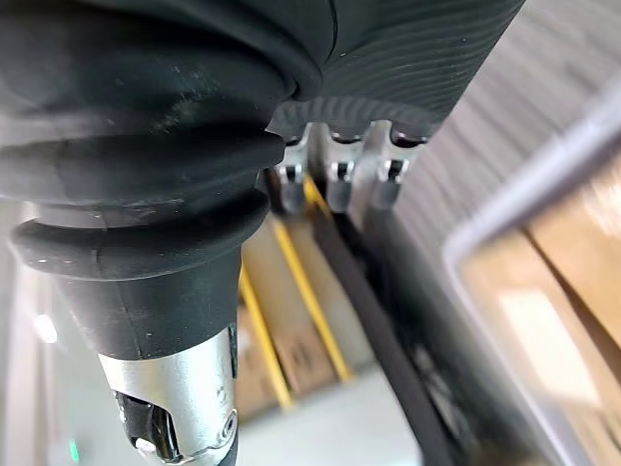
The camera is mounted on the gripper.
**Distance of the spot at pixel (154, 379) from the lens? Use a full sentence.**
The spot at pixel (154, 379) has a depth from the camera of 6.9 centimeters.

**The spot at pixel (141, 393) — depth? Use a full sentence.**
The distance between the lens and the spot at pixel (141, 393) is 7.0 centimeters.

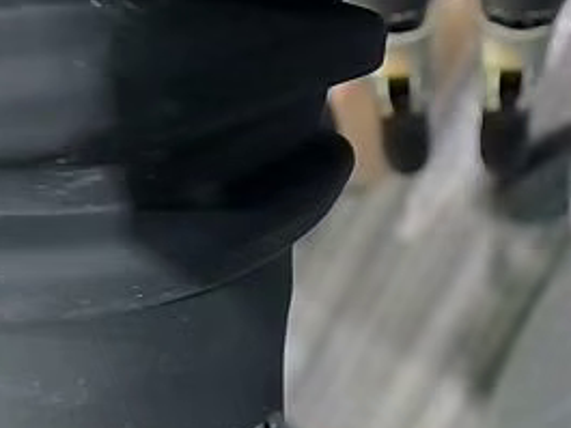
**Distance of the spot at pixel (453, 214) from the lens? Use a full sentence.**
The spot at pixel (453, 214) has a depth from the camera of 57.5 centimeters.

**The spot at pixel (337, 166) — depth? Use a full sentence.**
The distance between the lens and the spot at pixel (337, 166) is 7.2 centimeters.

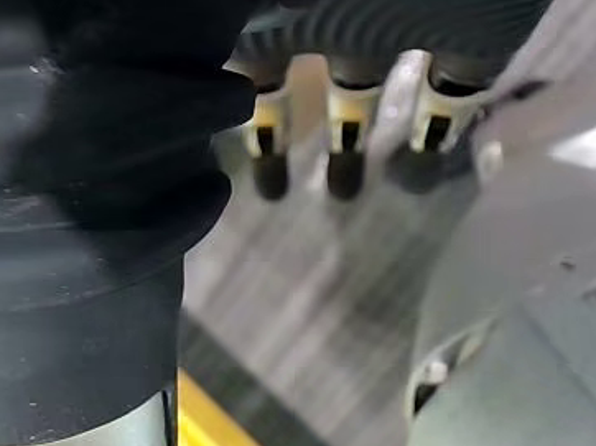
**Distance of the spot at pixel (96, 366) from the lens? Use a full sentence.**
The spot at pixel (96, 366) has a depth from the camera of 6.4 centimeters.

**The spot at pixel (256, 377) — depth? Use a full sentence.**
The distance between the lens and the spot at pixel (256, 377) is 64.6 centimeters.

